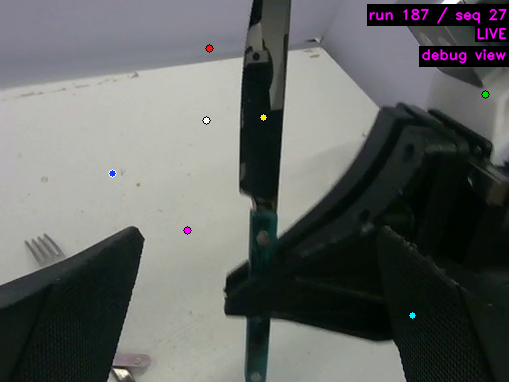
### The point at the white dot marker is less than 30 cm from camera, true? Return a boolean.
False

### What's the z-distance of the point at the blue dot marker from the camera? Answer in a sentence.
That's 51.7 cm.

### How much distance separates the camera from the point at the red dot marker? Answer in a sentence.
That's 74.0 cm.

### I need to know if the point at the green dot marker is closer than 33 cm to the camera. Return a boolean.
True

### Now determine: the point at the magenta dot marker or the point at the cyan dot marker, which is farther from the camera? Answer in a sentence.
The point at the magenta dot marker sits farther back.

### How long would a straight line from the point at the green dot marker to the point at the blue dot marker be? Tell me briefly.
Somewhere around 46.2 cm.

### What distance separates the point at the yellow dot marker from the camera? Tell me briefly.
Roughly 14.9 cm from the viewpoint.

